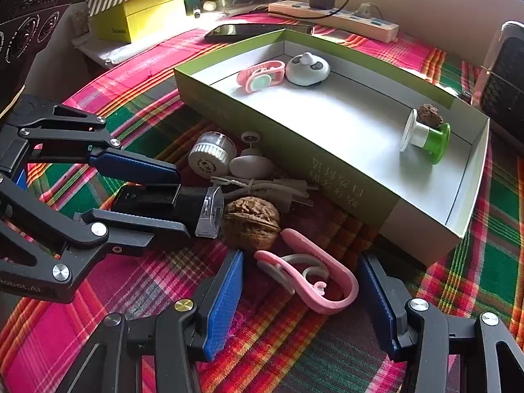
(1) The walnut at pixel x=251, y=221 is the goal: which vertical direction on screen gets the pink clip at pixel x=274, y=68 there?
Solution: Down
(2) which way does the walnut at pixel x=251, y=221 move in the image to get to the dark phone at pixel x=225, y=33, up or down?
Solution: Up
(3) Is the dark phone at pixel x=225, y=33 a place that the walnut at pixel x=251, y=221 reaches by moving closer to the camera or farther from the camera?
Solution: Farther
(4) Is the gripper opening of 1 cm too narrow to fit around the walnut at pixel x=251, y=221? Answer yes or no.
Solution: Yes
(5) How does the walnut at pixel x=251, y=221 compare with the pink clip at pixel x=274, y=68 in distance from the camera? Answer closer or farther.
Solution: Closer
